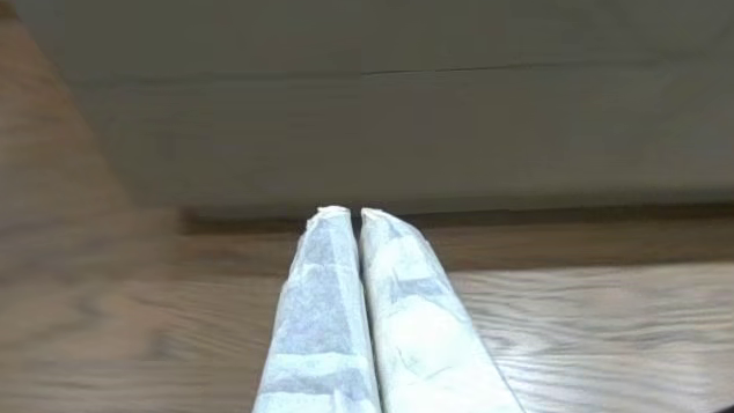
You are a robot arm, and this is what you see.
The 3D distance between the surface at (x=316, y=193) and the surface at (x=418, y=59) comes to 26.0 centimeters.
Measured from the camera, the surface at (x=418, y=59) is 64.0 centimeters away.
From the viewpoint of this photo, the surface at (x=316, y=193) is 85.6 centimeters away.
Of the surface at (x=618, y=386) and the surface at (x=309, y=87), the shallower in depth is the surface at (x=309, y=87).
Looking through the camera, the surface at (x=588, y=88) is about 69.9 centimeters away.
